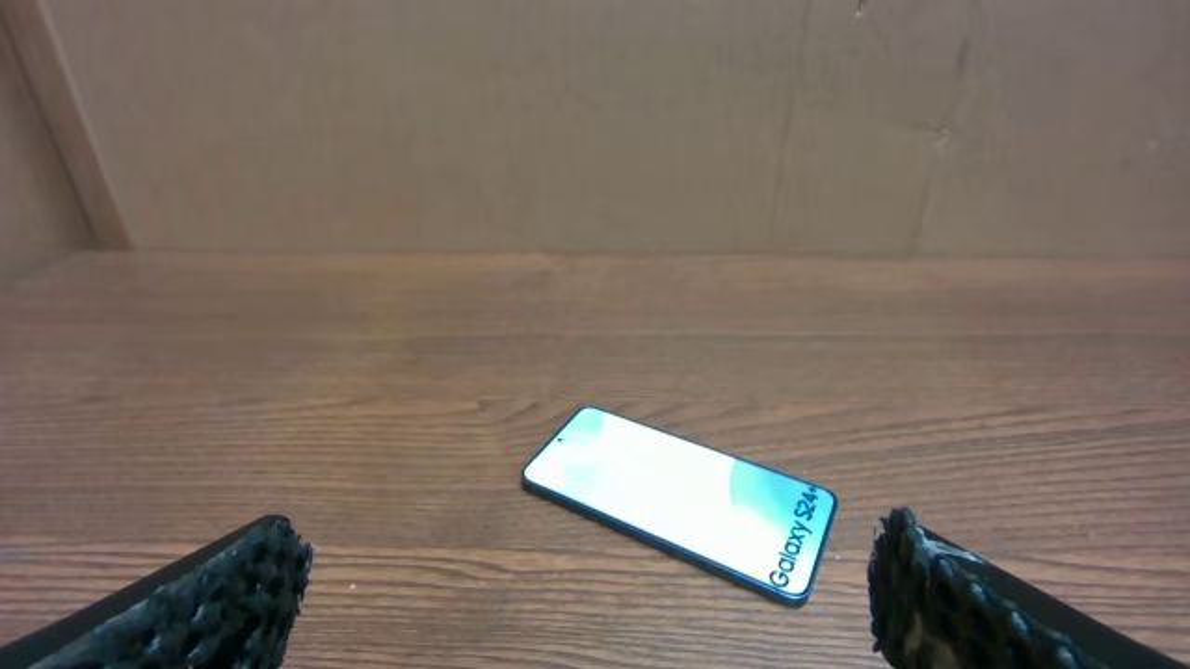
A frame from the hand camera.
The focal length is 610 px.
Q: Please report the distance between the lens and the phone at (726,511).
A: That's 307mm.
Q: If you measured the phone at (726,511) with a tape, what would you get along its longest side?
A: Best guess, 156mm.
